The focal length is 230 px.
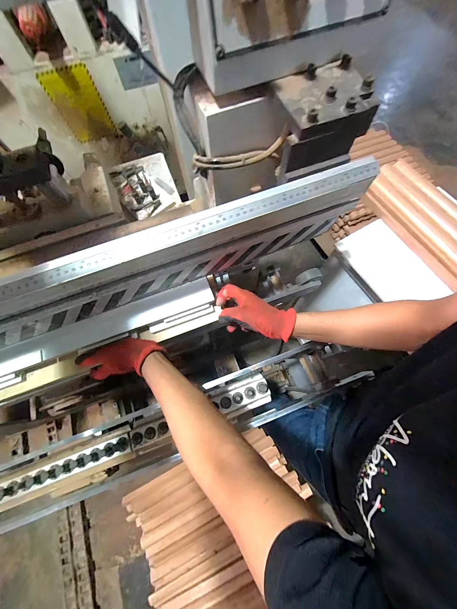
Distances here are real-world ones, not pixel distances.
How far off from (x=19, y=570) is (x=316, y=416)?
1.448 m

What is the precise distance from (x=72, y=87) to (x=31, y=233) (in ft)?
3.194

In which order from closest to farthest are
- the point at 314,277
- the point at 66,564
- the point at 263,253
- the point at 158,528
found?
the point at 263,253 < the point at 314,277 < the point at 158,528 < the point at 66,564

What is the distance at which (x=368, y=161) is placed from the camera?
324mm

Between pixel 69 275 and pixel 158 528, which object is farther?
pixel 158 528

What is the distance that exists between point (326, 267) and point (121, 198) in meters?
0.694

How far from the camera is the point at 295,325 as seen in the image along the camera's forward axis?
39.4 cm

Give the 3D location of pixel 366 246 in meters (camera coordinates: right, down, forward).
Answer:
(0.379, -0.159, 0.620)

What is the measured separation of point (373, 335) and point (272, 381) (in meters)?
0.550

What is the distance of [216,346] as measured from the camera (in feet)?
3.467

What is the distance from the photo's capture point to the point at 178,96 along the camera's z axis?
1.033ft

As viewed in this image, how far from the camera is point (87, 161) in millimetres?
609

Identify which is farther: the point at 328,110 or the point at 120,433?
the point at 120,433

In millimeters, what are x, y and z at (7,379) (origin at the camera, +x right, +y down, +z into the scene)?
(-428, 144, 438)

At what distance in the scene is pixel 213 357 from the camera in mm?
1061

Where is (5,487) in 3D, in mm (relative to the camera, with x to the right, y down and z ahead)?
(-488, 400, 496)

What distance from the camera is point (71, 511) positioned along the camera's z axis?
103.8 centimetres

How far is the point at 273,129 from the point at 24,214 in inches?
20.48

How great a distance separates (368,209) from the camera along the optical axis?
64.3 centimetres

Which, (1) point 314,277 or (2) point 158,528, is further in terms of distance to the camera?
(2) point 158,528

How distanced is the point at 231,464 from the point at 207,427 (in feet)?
0.206

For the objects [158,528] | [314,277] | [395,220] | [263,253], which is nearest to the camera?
[263,253]

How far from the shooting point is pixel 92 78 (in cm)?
99.1
